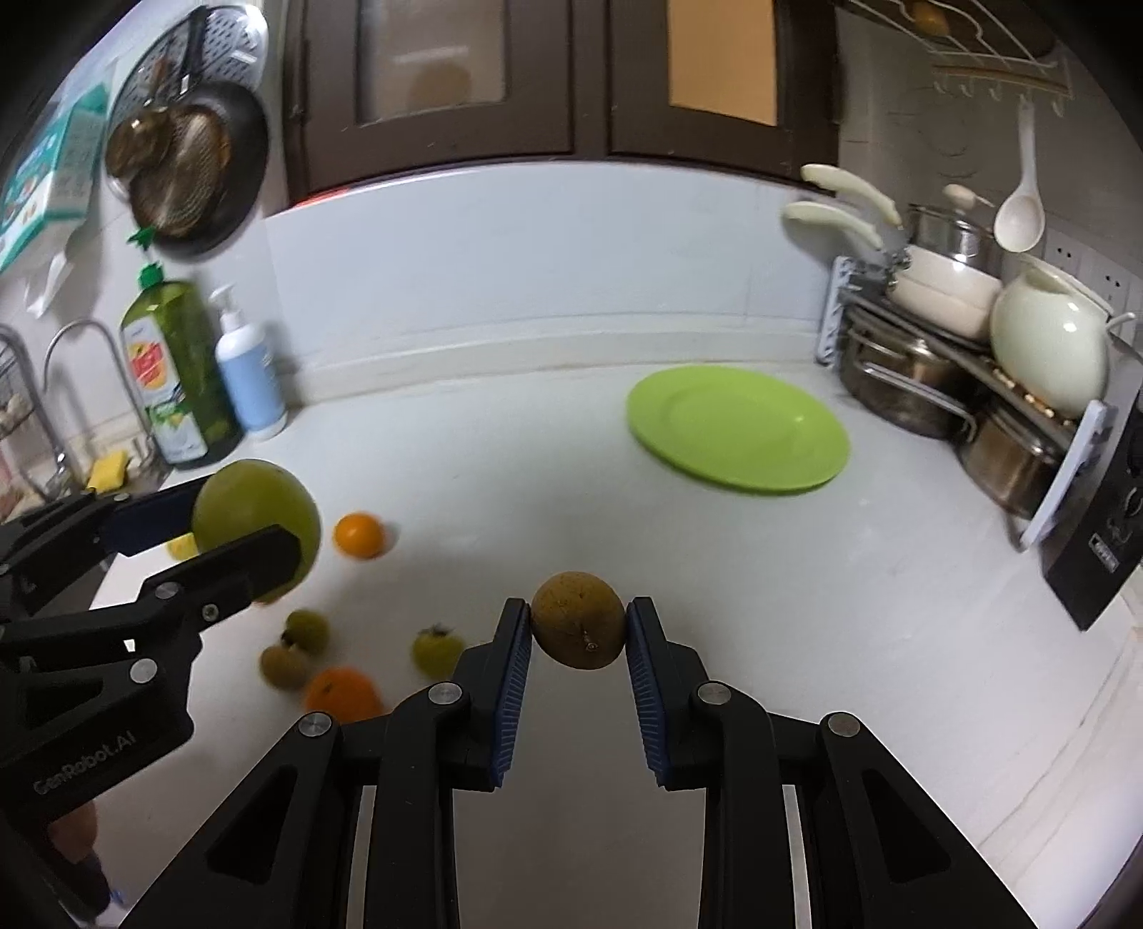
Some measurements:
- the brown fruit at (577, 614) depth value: 11.0 centimetres
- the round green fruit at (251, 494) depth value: 10.6 centimetres
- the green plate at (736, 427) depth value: 41.1 centimetres
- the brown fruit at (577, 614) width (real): 2.4 centimetres
